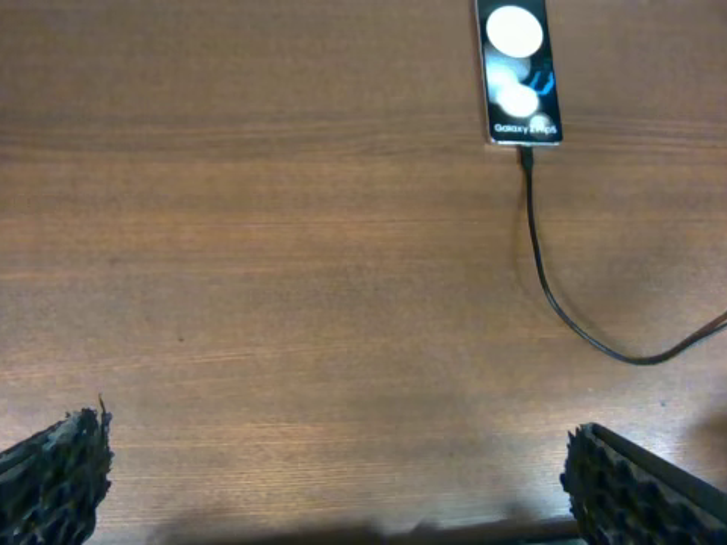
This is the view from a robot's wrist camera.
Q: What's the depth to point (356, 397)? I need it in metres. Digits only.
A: 0.391
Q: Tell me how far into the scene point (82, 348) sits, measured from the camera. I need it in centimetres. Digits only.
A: 37.0
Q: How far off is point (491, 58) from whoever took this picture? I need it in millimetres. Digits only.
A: 469
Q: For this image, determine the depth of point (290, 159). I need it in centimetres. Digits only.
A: 42.5
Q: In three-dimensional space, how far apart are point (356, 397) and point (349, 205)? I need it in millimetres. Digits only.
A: 161
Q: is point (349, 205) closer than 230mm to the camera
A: No
